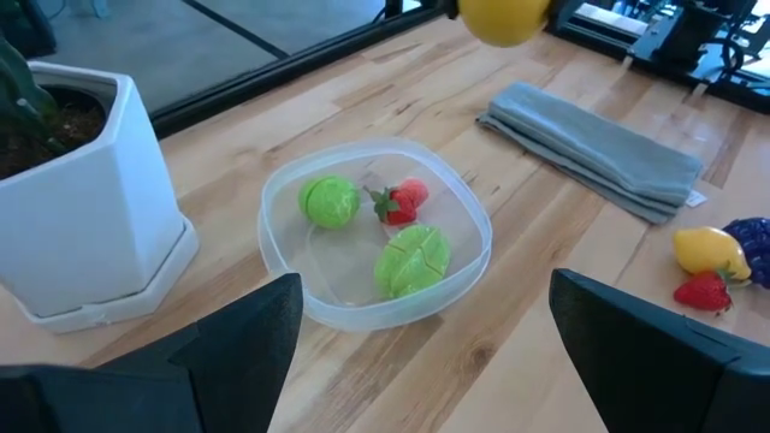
**What offset, measured in the gripper's frame, separates the fingertips from the small red strawberry near (702, 294)?**
0.246 meters to the right; 0.109 meters down; 0.181 meters forward

**Would a move to the left bring the gripper in line with the small yellow fruit near (706, 250)? Write 1 for yes and 0 for no.**
0

**How far is the small yellow fruit near (706, 250) beyond where the jaws currently end, along the gripper axis?**
0.203 meters

